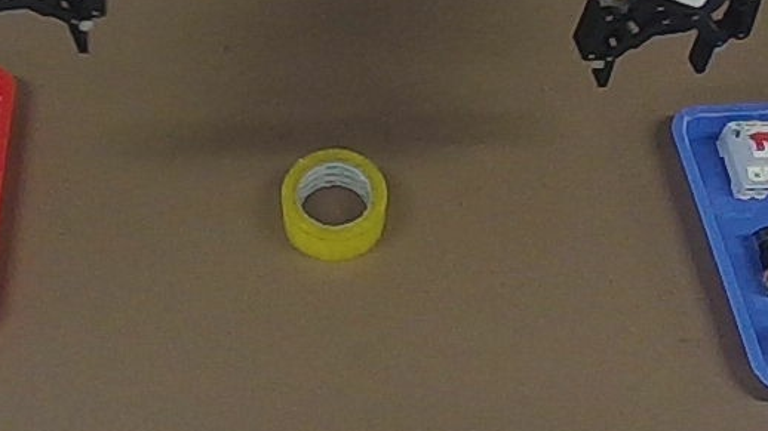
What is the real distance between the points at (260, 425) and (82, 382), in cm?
17.8
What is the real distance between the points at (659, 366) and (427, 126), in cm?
35.9
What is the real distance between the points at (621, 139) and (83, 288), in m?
0.619
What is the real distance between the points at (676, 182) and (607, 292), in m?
0.161
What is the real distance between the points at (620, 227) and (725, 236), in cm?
10.6
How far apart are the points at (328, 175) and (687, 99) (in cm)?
44.4
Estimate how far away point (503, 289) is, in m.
0.945
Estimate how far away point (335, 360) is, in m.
0.897
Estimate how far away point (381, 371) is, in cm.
88.8
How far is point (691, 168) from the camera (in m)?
1.002
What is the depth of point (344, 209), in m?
0.992
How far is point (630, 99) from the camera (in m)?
1.091
